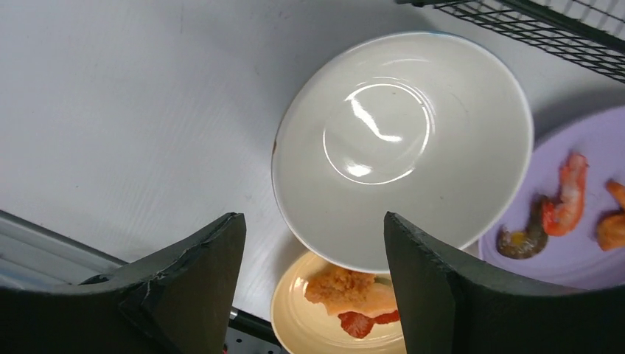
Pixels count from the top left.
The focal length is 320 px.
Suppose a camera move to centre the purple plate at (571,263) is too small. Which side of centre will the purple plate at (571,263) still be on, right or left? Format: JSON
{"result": "right"}
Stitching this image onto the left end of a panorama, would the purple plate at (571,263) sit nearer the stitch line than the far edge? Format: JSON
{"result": "yes"}
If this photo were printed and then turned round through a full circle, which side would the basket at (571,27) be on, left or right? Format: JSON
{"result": "right"}
